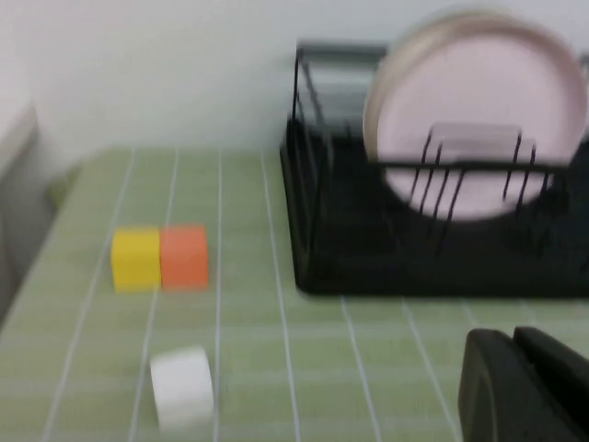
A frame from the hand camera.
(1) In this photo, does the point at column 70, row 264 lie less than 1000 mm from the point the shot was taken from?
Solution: Yes
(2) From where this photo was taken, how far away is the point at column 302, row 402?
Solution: Roughly 35.3 cm
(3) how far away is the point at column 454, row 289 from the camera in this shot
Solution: Roughly 44.2 cm
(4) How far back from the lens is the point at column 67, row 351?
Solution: Roughly 38.2 cm
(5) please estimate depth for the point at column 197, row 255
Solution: Roughly 43.2 cm
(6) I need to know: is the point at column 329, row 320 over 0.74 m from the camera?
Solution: No
